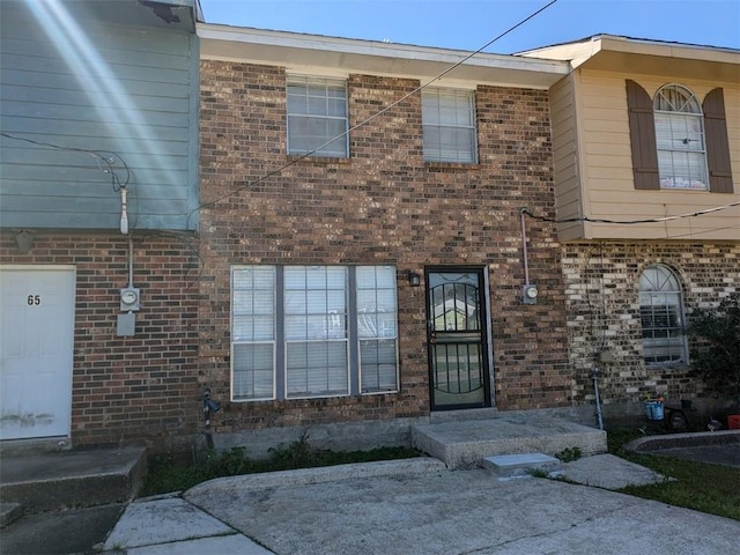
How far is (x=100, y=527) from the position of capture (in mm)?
4367

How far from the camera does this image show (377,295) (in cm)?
717

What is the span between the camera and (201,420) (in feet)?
20.7

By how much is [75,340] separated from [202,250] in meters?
1.75

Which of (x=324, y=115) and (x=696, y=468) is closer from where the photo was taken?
(x=696, y=468)

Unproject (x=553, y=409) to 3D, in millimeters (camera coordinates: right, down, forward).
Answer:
(2604, 1881, 7527)

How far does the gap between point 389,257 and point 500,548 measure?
4.07 meters

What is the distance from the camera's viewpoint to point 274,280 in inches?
269

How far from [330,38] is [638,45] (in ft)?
14.1

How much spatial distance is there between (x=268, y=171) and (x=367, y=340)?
2.57 metres

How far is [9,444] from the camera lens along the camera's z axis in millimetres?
5852

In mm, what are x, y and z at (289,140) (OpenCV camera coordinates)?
(-1082, -1846, 7137)

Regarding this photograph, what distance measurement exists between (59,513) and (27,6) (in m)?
5.47

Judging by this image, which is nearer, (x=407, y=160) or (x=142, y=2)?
(x=142, y=2)

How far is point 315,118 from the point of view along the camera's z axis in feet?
23.8

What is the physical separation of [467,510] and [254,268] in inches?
151

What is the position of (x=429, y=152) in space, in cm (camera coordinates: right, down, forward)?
(86, -181, 765)

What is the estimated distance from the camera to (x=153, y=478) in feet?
18.8

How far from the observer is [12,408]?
19.6ft

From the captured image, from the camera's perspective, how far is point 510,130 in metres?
7.87

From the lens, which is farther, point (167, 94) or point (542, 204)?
point (542, 204)
